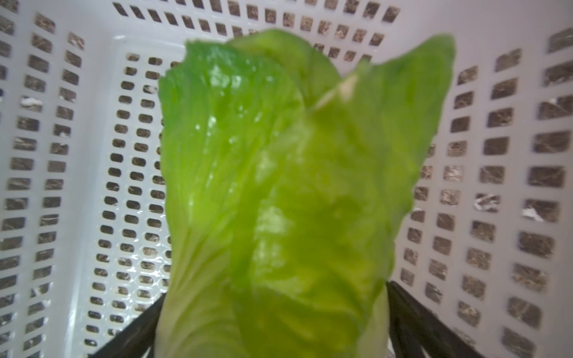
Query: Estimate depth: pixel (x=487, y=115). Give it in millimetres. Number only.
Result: 83
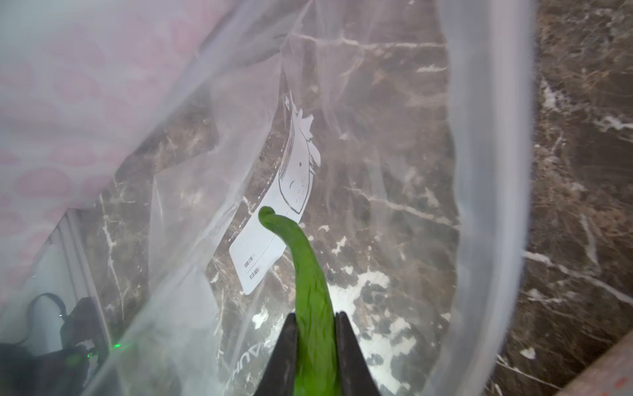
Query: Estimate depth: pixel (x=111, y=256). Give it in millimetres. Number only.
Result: 376
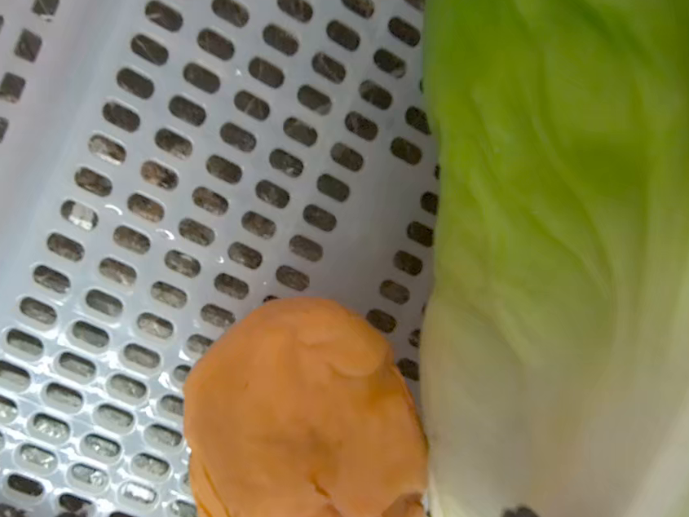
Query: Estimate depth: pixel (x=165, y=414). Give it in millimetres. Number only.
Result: 167
